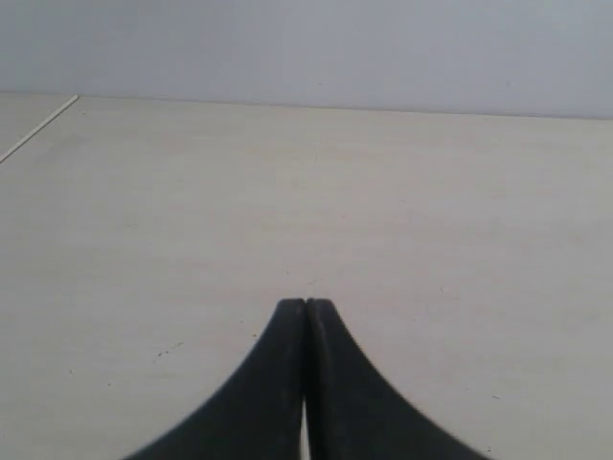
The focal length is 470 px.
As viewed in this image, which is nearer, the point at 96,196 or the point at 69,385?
the point at 69,385

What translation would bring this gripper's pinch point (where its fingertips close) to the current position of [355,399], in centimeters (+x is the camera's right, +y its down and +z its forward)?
(0.6, -0.2, -4.6)

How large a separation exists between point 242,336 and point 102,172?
0.915 feet

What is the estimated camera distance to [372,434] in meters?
0.064

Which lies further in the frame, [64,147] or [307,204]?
[64,147]

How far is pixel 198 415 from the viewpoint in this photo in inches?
2.71

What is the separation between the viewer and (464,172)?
20.68 inches

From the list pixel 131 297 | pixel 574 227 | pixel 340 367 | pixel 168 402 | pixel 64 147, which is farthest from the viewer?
pixel 64 147

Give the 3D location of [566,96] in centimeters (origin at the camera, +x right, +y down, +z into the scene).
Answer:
(34.9, -15.0, 63.5)

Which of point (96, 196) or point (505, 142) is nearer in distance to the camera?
point (96, 196)

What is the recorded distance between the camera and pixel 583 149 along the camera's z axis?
1.876 feet

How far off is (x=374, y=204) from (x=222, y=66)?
31.3cm

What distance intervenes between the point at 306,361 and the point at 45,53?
69.8 cm

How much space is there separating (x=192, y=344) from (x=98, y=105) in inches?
17.74

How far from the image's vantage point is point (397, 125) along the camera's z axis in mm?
620

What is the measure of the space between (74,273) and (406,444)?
0.380 metres

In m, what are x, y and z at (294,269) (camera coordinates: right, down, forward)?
(-0.008, 0.051, 0.391)

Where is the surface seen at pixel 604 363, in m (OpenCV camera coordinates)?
(0.203, 0.105, 0.322)

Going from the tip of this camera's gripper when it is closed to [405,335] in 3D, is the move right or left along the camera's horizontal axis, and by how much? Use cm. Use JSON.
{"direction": "right", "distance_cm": 7.0}

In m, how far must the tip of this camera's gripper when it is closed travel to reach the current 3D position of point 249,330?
0.230

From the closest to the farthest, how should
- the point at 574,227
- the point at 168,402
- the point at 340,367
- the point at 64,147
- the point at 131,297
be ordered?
the point at 340,367, the point at 168,402, the point at 131,297, the point at 574,227, the point at 64,147

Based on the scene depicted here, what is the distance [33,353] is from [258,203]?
0.226 m

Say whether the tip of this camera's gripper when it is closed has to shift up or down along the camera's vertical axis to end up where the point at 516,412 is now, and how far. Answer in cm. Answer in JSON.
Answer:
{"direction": "down", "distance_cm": 9.3}

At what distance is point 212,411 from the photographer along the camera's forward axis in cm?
7.0

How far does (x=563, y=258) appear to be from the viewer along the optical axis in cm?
40.9

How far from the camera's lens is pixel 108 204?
46.3cm

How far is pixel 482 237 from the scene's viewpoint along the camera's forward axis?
43.1 centimetres
